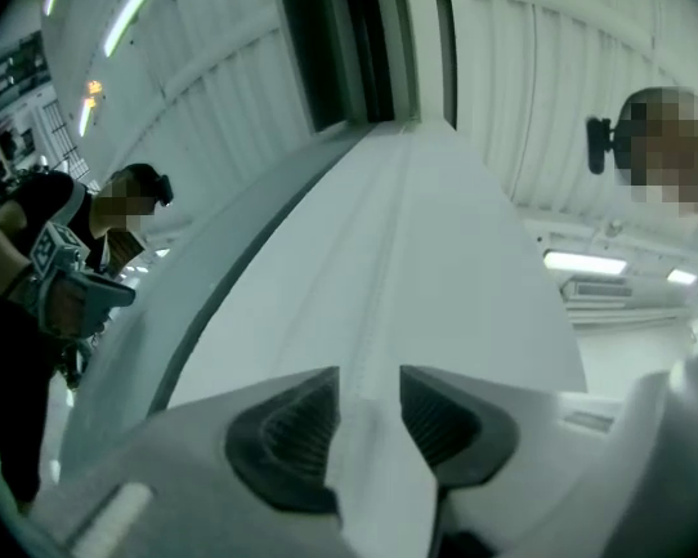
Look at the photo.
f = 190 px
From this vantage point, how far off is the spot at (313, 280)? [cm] Its depth is about 18.4 centimeters.
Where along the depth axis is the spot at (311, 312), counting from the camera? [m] The spot at (311, 312) sits about 0.159 meters away.
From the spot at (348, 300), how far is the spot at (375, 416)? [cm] The distance is about 8.9 centimeters.
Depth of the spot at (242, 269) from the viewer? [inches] About 8.8 inches from the camera.
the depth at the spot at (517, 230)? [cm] It's about 17.4 centimeters away.
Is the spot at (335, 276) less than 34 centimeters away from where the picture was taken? yes
